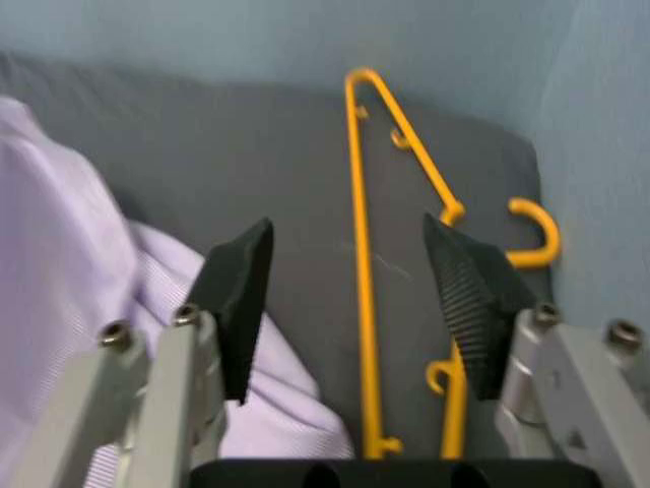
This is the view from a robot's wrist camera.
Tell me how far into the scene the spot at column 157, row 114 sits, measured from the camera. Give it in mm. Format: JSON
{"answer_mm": 491}
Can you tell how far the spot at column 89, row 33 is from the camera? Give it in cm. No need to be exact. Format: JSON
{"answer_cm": 54}
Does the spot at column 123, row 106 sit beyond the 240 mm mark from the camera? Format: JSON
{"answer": true}
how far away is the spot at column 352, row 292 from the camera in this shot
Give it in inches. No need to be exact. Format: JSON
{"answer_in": 13}
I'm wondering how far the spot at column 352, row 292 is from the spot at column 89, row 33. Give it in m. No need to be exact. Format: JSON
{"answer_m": 0.55}
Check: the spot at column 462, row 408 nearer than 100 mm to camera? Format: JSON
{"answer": false}
